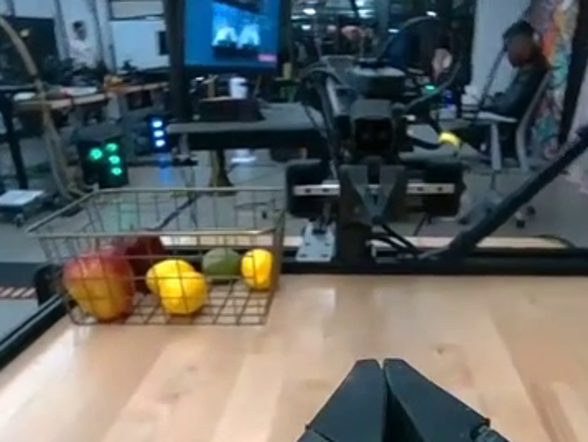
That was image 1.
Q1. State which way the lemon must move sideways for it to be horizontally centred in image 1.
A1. right

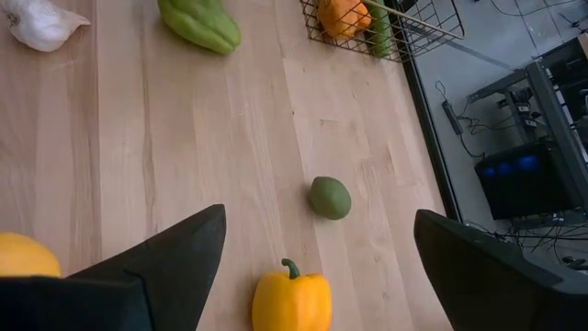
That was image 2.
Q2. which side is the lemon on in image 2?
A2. left

